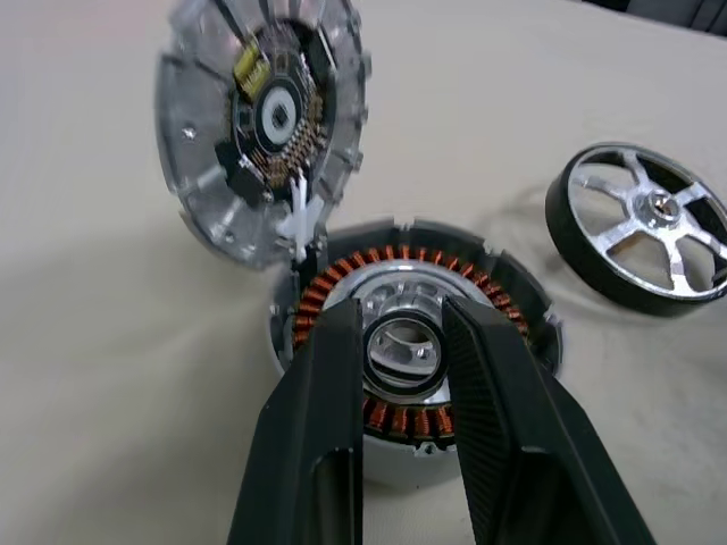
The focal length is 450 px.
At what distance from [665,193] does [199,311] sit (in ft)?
0.678

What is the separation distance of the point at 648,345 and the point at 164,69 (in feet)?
0.617

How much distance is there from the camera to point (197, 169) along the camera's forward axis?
108 millimetres

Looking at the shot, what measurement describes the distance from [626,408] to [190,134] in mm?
161

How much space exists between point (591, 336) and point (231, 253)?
14.0 centimetres

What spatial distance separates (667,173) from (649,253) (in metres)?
0.040

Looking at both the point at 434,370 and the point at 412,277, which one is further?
the point at 412,277

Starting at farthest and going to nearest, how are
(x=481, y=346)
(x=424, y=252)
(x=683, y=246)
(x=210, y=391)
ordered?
1. (x=683, y=246)
2. (x=424, y=252)
3. (x=210, y=391)
4. (x=481, y=346)

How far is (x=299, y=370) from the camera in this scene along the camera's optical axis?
74mm

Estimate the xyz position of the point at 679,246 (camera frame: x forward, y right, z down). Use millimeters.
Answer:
(199, 144, -11)

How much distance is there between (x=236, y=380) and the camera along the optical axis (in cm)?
15.2

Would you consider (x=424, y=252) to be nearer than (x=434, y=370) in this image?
No

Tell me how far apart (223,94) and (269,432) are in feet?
0.279

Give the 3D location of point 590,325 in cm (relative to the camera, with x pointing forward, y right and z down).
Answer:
(17.9, 9.2, 2.2)

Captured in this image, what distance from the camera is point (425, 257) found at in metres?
0.172

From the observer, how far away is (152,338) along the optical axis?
0.163m

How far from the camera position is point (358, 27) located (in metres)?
0.152

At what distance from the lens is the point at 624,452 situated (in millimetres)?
141

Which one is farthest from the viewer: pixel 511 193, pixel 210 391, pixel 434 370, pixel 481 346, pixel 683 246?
pixel 511 193

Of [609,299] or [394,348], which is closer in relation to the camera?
[394,348]

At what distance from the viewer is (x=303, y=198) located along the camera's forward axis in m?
0.153

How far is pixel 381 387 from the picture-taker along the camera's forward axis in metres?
0.126

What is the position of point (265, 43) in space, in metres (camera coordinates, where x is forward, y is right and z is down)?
(0.121, -0.026, -0.062)
